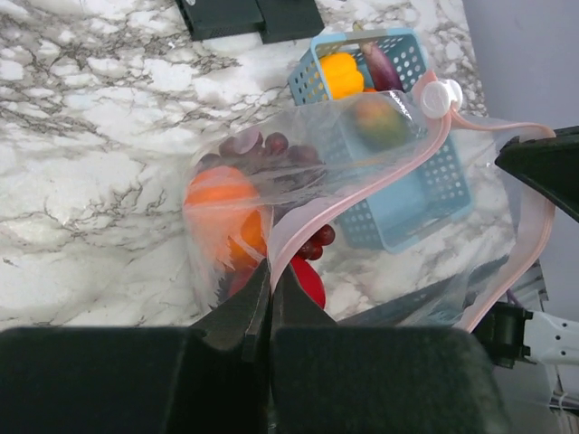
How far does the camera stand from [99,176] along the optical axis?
15.12 inches

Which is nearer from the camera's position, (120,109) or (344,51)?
(120,109)

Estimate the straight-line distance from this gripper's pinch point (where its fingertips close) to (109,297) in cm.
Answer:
30.0

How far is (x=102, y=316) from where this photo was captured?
37.0cm

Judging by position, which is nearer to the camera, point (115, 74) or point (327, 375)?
point (327, 375)

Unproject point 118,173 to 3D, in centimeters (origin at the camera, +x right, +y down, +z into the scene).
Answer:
(-19.5, -5.4, 39.3)

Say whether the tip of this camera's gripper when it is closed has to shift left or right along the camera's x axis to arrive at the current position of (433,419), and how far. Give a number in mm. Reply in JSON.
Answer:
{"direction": "right", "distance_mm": 18}

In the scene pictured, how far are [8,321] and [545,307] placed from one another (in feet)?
3.042

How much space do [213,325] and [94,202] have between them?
1.183ft

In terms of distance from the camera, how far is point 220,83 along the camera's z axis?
0.465 metres

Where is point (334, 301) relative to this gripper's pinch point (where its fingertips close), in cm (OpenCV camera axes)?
(6.7, 9.6, 36.1)

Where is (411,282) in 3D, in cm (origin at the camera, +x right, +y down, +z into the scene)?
(19.7, 10.1, 58.7)

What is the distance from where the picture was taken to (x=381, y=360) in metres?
0.031

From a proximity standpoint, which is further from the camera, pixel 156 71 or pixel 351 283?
pixel 351 283

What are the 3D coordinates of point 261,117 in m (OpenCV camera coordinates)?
(-0.043, -0.142, 0.487)

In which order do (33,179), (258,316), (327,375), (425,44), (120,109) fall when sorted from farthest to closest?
(425,44), (120,109), (33,179), (258,316), (327,375)

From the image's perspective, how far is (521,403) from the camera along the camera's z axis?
2.257 feet

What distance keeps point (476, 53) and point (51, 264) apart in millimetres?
880

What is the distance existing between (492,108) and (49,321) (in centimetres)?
87.3

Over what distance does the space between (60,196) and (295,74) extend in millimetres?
328

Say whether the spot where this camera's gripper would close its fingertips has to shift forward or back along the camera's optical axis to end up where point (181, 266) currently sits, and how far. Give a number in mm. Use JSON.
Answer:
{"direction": "forward", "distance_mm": 265}

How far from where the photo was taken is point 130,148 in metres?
0.402

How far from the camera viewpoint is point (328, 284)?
1.670 ft

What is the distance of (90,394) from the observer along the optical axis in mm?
29

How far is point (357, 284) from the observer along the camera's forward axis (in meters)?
0.533

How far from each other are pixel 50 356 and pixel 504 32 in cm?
92.5

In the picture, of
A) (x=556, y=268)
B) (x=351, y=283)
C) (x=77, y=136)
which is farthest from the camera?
(x=556, y=268)
